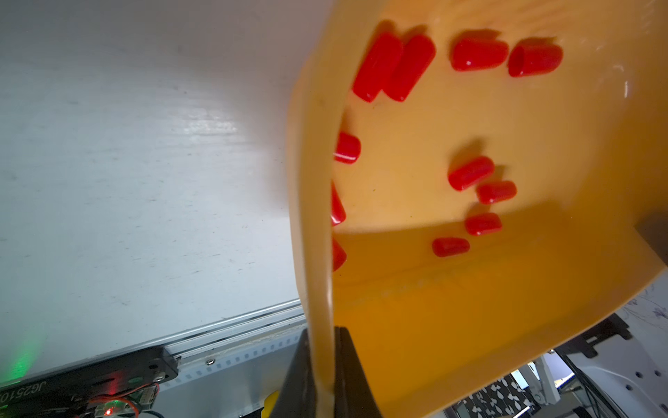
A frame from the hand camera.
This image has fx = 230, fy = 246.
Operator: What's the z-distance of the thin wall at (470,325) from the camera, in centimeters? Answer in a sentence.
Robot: In this image, the depth of the thin wall at (470,325) is roughly 15.2 centimetres.
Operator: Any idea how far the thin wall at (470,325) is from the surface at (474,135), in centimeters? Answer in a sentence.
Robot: As the crow flies, the thin wall at (470,325) to the surface at (474,135) is 11.3 centimetres.
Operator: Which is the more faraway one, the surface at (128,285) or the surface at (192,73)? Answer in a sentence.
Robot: Comparing the surface at (192,73) and the surface at (128,285), the more distant object is the surface at (128,285).
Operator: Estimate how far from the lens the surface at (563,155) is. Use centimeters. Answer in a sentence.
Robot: The distance from the camera to the surface at (563,155) is 15.9 centimetres.
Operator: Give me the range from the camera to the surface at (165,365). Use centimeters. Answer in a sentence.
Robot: From the look of it, the surface at (165,365) is 22.2 centimetres from the camera.
